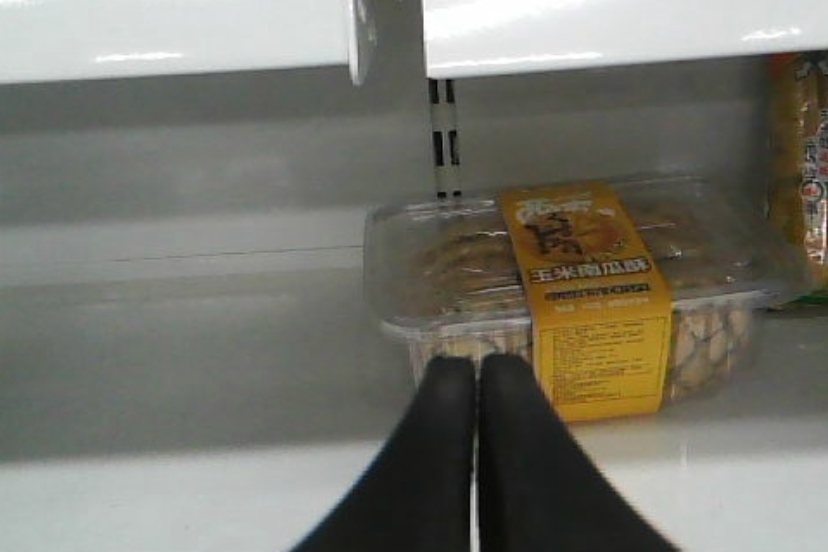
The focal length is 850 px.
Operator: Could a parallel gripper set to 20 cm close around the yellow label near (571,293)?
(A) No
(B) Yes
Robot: B
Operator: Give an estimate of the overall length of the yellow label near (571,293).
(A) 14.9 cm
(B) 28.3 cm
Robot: A
